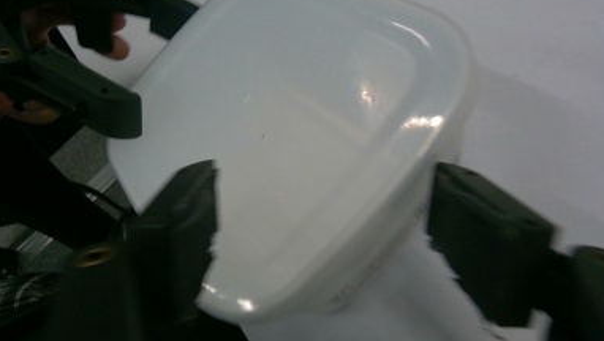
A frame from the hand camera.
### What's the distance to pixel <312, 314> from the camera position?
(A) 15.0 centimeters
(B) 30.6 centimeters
(A) 15.0 centimeters

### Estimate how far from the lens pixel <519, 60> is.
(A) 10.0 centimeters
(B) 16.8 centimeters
(B) 16.8 centimeters

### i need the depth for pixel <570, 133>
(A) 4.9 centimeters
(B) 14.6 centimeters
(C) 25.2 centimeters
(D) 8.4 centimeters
(B) 14.6 centimeters

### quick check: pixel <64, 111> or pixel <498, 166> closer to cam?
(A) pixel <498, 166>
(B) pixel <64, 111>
(B) pixel <64, 111>

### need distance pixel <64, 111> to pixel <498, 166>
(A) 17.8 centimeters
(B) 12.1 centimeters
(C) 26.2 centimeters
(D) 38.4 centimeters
(A) 17.8 centimeters

